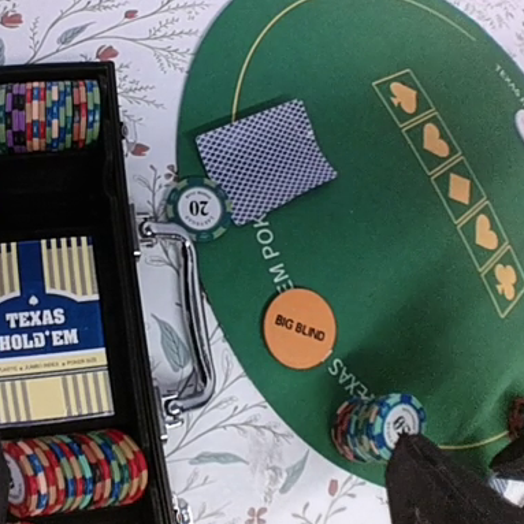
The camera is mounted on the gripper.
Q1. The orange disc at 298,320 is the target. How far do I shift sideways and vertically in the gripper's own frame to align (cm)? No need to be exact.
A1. right: 6 centimeters, down: 8 centimeters

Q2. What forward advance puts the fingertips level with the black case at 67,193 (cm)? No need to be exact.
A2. about 17 centimeters

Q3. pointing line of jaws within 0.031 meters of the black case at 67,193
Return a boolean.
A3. false

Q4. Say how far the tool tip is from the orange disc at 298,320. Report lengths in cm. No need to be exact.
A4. about 19 centimeters

